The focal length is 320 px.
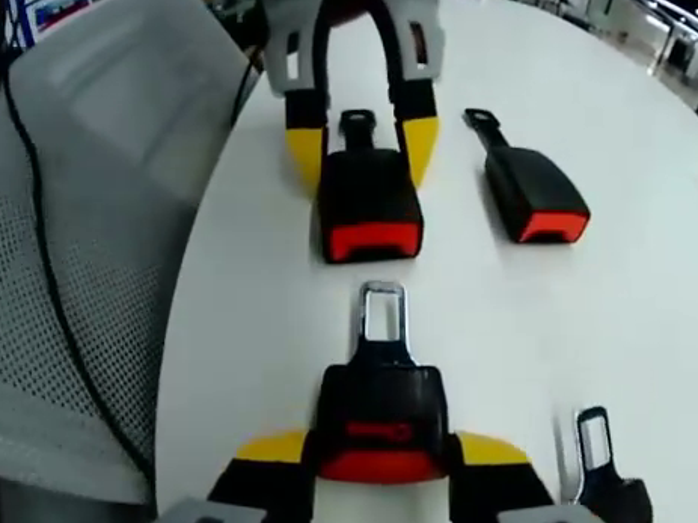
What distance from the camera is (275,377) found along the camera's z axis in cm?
13.7

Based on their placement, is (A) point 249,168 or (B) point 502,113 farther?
(B) point 502,113

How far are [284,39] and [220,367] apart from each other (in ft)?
0.565

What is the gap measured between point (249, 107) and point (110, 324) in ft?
0.788

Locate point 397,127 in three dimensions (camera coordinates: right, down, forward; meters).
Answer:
(0.026, -0.078, 0.171)

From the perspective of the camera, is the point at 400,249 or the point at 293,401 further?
the point at 400,249

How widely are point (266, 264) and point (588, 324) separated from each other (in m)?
0.185

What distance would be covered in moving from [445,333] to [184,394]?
0.433 ft

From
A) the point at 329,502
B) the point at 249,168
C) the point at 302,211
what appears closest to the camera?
the point at 329,502

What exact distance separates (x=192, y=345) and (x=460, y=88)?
1.104 ft

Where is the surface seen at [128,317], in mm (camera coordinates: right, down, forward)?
(-131, 29, 154)

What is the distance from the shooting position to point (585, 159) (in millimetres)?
225

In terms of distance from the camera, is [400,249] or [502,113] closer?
[400,249]

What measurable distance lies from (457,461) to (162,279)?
0.652ft

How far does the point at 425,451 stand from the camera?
0.094 m

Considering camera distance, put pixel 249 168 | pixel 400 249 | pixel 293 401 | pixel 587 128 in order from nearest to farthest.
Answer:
1. pixel 293 401
2. pixel 400 249
3. pixel 249 168
4. pixel 587 128

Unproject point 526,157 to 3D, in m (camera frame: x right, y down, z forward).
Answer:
(0.116, -0.072, 0.181)

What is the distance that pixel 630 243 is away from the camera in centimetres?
16.9

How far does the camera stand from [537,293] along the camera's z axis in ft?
0.499

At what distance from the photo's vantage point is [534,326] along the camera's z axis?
0.142 metres

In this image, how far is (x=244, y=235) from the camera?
186mm

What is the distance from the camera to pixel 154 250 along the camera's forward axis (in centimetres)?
19.0

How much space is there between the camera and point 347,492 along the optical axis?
106 mm
